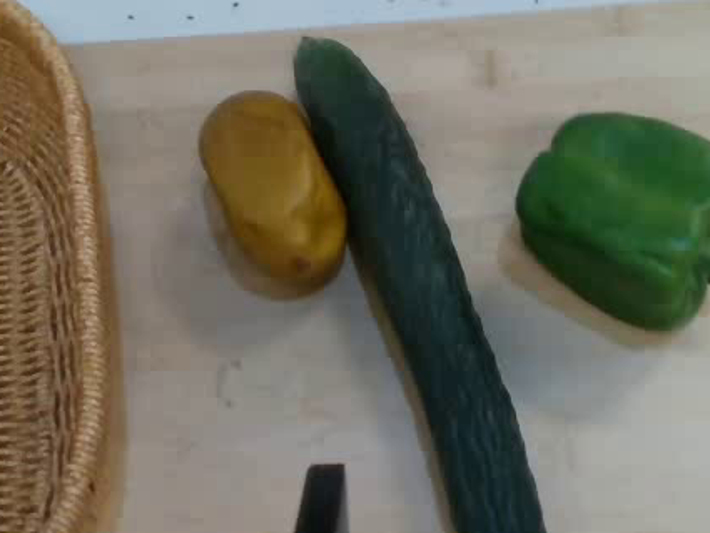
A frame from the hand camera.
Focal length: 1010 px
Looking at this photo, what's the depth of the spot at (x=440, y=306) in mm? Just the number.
401

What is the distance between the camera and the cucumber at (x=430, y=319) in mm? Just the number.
400

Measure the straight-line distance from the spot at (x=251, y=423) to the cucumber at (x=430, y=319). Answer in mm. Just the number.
93

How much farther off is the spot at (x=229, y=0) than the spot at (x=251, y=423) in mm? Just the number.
122

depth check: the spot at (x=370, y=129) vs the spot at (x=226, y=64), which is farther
spot at (x=226, y=64)

